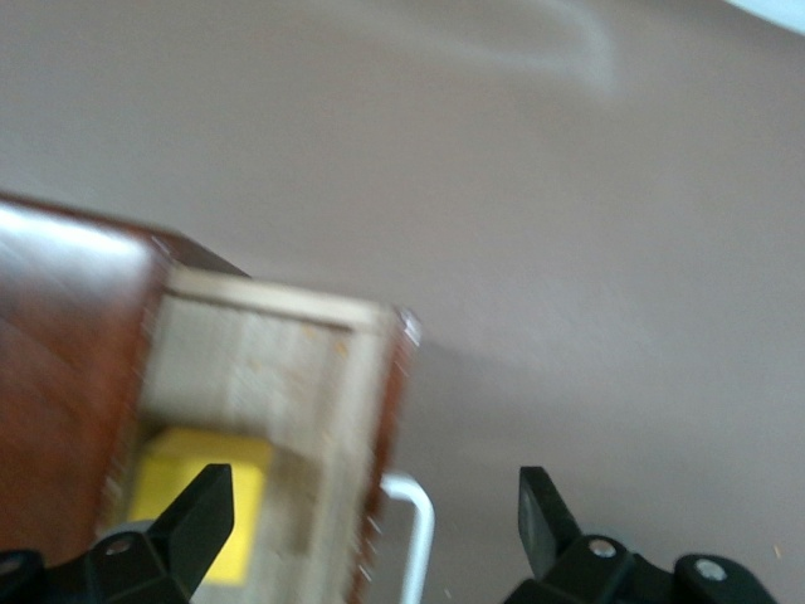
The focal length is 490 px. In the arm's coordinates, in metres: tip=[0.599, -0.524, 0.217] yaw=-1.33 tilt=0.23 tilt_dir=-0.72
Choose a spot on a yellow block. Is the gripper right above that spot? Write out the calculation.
Yellow block: at (180, 452)
Spot straight below the gripper: (367, 469)
Gap right in the image ≈ -0.078 m
Gap up in the image ≈ 0.003 m
Image right, in the arm's axes = (cos(yaw), sin(yaw)) = (cos(-1.33), sin(-1.33)) = (0.238, -0.971)
Image up, in the arm's axes = (-sin(yaw), cos(yaw)) = (0.971, 0.238)
Move = gap right × image right + gap up × image up = -0.078 × (0.238, -0.971) + 0.003 × (0.971, 0.238) = (-0.016, 0.076) m
New position = tip + move = (0.599, -0.524) + (-0.016, 0.076) = (0.583, -0.448) m
Distance to move = √((-0.016)² + 0.076²) = 0.078 m
Lined up (within 0.02 m)? 0.078 ≥ 0.02, so no
